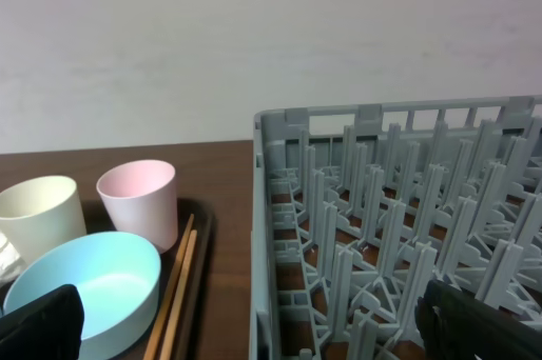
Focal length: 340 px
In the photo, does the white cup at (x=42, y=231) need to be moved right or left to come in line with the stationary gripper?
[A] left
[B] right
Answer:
[B]
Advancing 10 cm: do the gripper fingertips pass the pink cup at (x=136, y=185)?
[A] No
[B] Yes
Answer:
[A]
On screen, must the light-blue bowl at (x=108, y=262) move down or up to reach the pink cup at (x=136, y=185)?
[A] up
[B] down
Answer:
[A]
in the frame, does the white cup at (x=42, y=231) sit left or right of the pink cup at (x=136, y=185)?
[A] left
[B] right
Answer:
[A]
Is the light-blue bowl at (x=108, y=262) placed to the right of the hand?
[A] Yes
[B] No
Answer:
[B]
